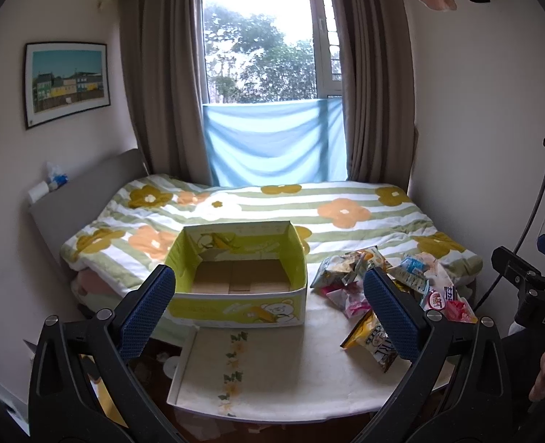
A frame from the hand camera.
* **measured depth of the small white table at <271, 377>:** 35.1 centimetres
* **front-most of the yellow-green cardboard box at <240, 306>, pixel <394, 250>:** The yellow-green cardboard box at <240, 306>
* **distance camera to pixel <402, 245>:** 85.1 centimetres
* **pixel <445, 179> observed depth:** 101.4 centimetres
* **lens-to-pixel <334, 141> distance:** 161.9 centimetres
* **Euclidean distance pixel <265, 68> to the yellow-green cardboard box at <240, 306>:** 164.3 centimetres
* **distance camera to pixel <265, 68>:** 139.6 centimetres
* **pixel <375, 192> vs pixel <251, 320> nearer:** Pixel <251, 320>
